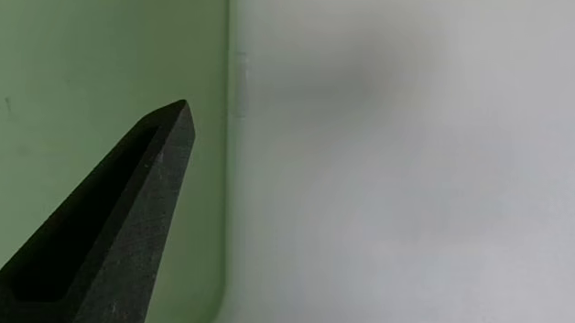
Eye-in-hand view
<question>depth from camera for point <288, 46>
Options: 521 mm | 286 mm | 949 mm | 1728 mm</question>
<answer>286 mm</answer>
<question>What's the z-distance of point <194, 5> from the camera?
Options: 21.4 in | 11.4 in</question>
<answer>11.4 in</answer>
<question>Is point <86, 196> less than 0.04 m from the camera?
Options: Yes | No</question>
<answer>No</answer>
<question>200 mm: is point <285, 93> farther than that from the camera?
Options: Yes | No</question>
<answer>Yes</answer>
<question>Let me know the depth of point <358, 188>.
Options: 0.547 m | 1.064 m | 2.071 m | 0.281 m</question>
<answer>0.281 m</answer>
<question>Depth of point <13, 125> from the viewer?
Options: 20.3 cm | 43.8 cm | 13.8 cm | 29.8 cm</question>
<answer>29.8 cm</answer>
